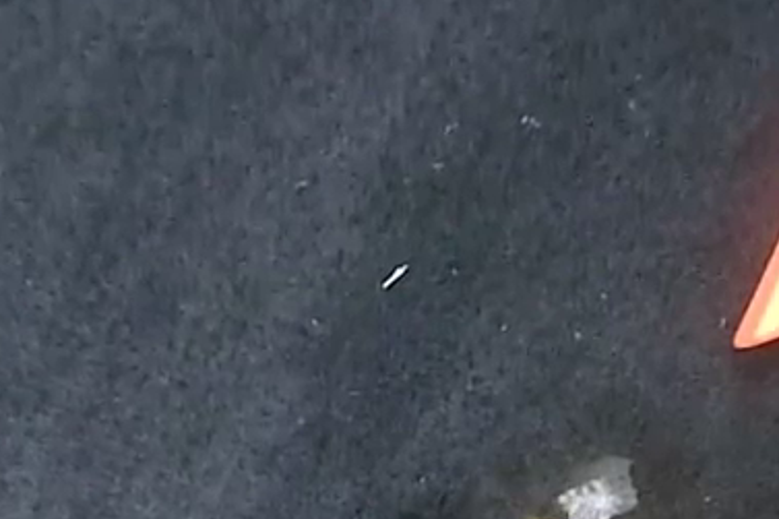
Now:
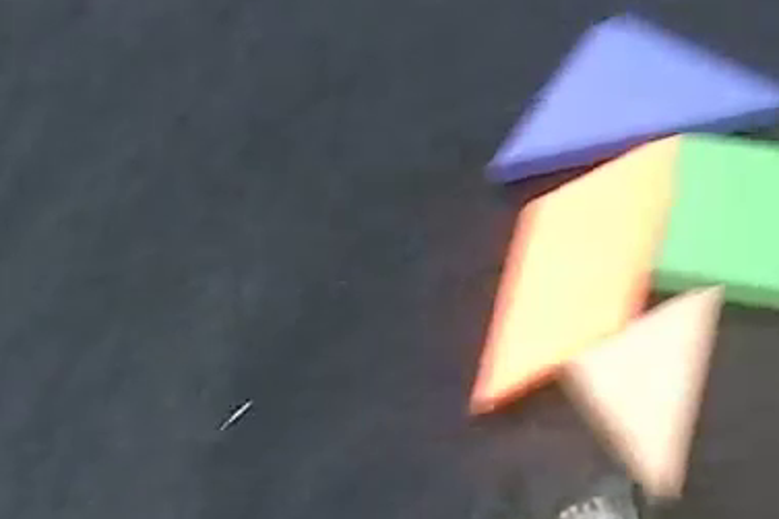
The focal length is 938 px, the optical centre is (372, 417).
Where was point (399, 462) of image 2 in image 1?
[595, 396]
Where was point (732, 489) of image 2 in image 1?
out of view
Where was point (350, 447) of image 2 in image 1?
[527, 362]
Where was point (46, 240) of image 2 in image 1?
out of view
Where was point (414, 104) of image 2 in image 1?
out of view
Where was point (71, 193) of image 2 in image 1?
out of view
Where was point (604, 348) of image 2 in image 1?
out of view
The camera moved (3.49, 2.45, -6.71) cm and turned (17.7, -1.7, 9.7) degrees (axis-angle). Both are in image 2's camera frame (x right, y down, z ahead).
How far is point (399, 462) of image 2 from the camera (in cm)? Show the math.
In image 1: (595, 396)
Lens distortion: small
With the camera's turn undone = (595, 396) rotated by (-17.7, 1.7, -9.7) degrees = (652, 650)
Shift in x = 652 - 399 = 253 px
Pixels from centre = 652 - 372 = 280 px
Depth = (focal length × move right - pixels from centre × move ahead) / shift = (938 × 3.49 - 280 × (-6.71)) / 253 = (3273.62 - (-1878.8)) / 253 = 5152.42 / 253 = 20.4 cm
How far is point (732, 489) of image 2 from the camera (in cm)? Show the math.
In image 1: out of view, so can't triangulate
Depth ≈ 19.6 cm
